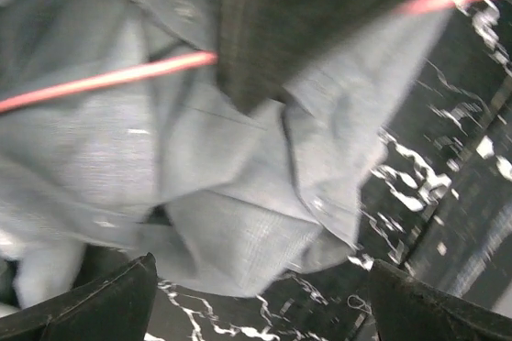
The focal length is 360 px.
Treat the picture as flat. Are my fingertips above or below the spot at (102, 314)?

above

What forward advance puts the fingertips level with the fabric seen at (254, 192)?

0.082 meters

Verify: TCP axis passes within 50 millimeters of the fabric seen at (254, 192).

yep

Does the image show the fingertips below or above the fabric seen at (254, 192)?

below

